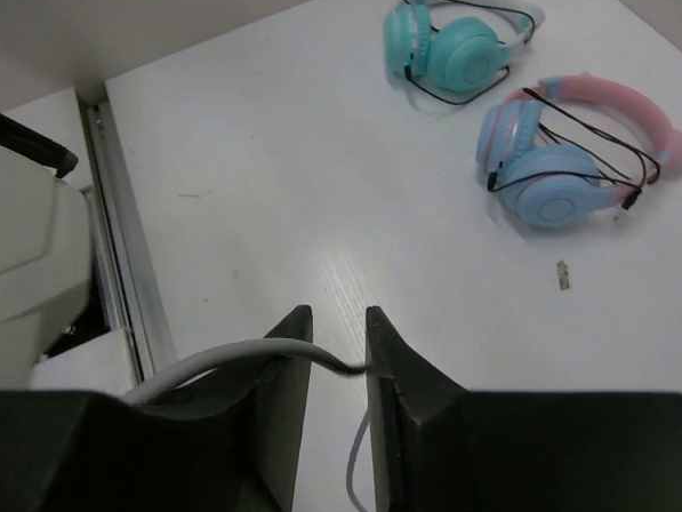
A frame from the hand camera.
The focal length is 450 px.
What's the range from the camera to the spot at pixel (135, 168)?
[a] 110.4 centimeters
[b] 57.3 centimeters
b

Check which of the spot at pixel (412, 336) and the spot at pixel (130, 111) is farther from the camera.
[a] the spot at pixel (130, 111)
[b] the spot at pixel (412, 336)
a

Judging from the image, how far is the spot at pixel (457, 80) from the spot at pixel (135, 168)?
[a] 41.2 centimeters
[b] 19.9 centimeters
a

